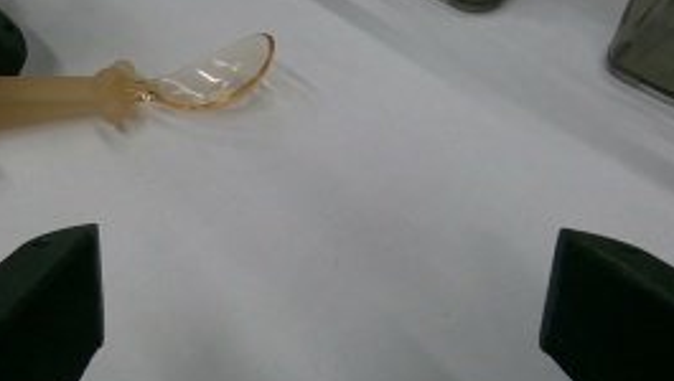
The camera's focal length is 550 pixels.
Estimate the distance between the camera and point (110, 26). Measure in inches.

8.4

Less than 20 inches from the camera: is that where the spoon at (72, 95) is? (yes/no)

Yes.

If you stretched a string from the spoon at (72, 95) straight to point (24, 146), how long would it be, in inches?

0.9

Quick sanity check: point (24, 146) more than 9 inches out from the camera? (yes/no)

No.

Which of these is closer to the viewer: point (87, 13) or point (578, 153)?

point (578, 153)

Check whether the distance from the camera to point (3, 336) is below 1 inch. (yes/no)

No.

Check the photo: how much farther is point (380, 123) than point (141, 283), in inches?

1.4

Roughly how far is point (3, 336) from point (87, 13) in the actual scene, in inches?

7.6

